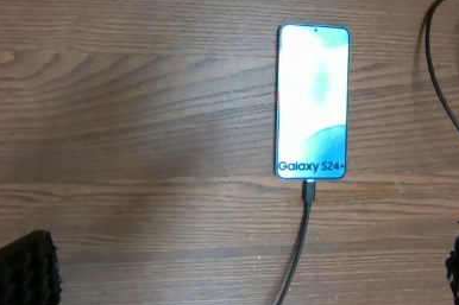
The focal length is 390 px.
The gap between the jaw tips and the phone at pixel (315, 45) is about 326 mm.
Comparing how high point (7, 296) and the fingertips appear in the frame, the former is lower.
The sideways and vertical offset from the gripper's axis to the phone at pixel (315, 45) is 73 mm to the right and 37 mm down.
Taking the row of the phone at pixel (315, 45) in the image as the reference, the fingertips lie below it.
